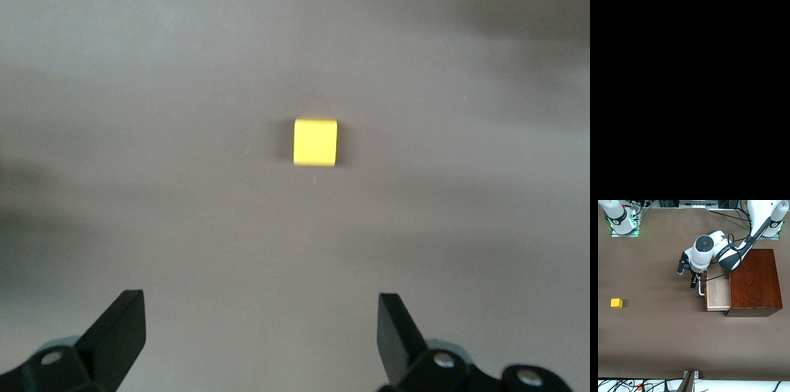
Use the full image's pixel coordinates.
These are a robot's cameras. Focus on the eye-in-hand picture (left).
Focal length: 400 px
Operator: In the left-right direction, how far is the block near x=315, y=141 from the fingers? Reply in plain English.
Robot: Taken left-right from the claw, the block near x=315, y=141 is located 4.3 cm right.
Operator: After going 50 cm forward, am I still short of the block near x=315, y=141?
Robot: Nope
